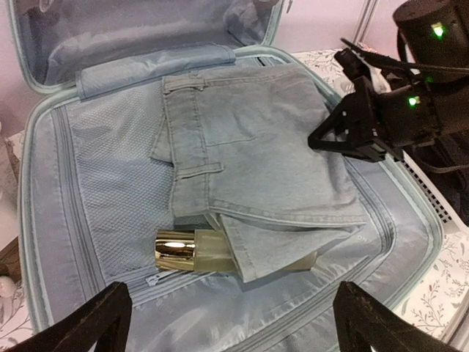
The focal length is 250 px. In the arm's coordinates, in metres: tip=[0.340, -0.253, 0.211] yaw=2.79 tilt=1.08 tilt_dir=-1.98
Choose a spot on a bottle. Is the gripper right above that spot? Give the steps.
Bottle: at (196, 249)
Spot straight below the gripper: (218, 316)
Error right in the picture: about -0.022 m
Error up in the picture: about 0.061 m
Picture right, in the arm's axes = (cos(yaw), sin(yaw)) = (cos(2.79), sin(2.79)) = (-0.939, 0.344)
Picture up, in the arm's axes = (-sin(yaw), cos(yaw)) = (-0.344, -0.939)
Move = error right * picture right + error up * picture up = -0.022 * (-0.939, 0.344) + 0.061 * (-0.344, -0.939) = (0.000, -0.065) m
Target = tip + move = (0.340, -0.253) + (0.000, -0.065) = (0.340, -0.318) m
Length of the move = sqrt(0.000^2 + (-0.065)^2) = 0.065 m
Lined up (within 0.02 m)? 0.065 >= 0.02, so no
